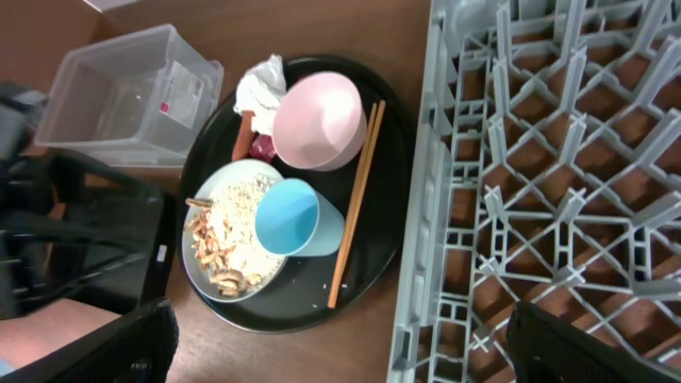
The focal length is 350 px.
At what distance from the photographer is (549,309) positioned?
0.942 feet

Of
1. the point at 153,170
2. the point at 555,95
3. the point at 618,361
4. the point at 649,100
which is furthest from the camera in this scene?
the point at 153,170

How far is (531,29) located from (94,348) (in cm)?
42.7

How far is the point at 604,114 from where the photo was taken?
0.308 m

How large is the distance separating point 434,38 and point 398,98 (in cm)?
10.0

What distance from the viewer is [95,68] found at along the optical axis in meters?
0.684

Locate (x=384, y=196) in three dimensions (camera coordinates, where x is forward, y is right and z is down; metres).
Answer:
(0.391, 0.053, 0.007)

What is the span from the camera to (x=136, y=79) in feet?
2.267

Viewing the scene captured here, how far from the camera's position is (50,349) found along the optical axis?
55.7 centimetres

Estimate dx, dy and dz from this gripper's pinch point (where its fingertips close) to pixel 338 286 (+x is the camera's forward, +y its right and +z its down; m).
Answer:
(0.286, 0.002, 0.072)

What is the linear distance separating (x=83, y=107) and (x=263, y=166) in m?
0.472

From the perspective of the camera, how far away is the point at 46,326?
22.82 inches

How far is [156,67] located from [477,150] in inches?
23.00

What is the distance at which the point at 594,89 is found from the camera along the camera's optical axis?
12.42 inches

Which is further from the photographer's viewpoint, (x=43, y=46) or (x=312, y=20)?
(x=43, y=46)

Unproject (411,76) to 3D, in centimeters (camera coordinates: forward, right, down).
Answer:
(42.4, 9.1, -14.0)

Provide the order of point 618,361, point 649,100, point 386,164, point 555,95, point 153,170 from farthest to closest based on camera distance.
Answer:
1. point 153,170
2. point 386,164
3. point 555,95
4. point 649,100
5. point 618,361

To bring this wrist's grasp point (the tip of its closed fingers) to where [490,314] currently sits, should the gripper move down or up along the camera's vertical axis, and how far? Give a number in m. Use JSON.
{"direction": "down", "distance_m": 0.075}

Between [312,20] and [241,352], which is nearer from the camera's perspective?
[241,352]

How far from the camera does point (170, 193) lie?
55.7cm

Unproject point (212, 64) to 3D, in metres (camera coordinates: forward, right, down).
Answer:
(0.586, -0.213, -0.215)

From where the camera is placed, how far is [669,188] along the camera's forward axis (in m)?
0.272

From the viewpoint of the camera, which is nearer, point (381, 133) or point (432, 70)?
point (432, 70)

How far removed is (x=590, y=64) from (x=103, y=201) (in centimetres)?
74.4

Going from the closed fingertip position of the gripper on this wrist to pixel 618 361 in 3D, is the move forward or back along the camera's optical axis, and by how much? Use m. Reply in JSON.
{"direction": "back", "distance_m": 0.033}

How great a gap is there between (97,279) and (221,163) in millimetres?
305

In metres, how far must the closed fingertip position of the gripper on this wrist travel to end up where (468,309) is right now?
0.254
